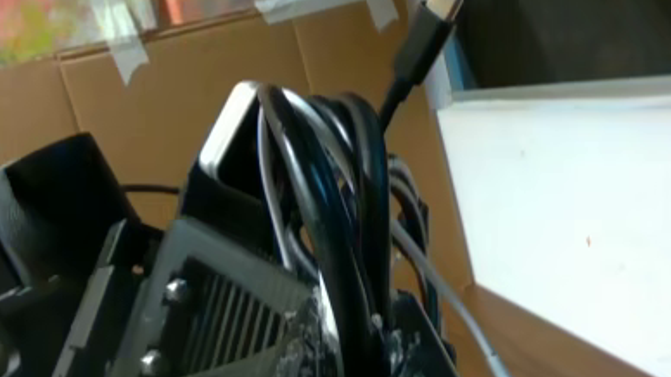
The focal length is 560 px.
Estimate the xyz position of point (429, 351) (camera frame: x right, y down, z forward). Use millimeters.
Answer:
(12, 20, 73)

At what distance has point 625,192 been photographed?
672 mm

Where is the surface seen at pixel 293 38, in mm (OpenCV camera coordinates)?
(-74, -263, 968)

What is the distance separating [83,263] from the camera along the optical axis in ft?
0.799

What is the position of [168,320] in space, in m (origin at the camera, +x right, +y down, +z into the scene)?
(-0.049, 0.038, 0.169)

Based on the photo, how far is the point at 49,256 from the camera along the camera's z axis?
24.0 cm

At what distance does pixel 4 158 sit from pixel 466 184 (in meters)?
0.771

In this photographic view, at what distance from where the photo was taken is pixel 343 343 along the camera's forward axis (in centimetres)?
8.5

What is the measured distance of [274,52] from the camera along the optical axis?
0.961 m

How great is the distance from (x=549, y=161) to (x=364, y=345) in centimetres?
76.9

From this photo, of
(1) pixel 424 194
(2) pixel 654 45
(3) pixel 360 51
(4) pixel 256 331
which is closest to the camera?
(4) pixel 256 331

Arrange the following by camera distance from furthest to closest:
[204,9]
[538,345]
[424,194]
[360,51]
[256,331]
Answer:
1. [424,194]
2. [360,51]
3. [204,9]
4. [538,345]
5. [256,331]

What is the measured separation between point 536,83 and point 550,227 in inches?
8.71

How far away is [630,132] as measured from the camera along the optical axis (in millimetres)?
633

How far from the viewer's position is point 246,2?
0.940m

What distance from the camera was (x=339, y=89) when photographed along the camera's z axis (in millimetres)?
999

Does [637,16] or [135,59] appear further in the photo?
[135,59]

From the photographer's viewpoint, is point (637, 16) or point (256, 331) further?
point (637, 16)

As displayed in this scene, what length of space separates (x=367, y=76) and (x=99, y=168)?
79.9 cm

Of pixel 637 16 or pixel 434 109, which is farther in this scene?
pixel 434 109

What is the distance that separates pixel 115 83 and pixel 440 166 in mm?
594

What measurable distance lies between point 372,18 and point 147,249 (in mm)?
879

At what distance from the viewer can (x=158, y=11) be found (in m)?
0.903
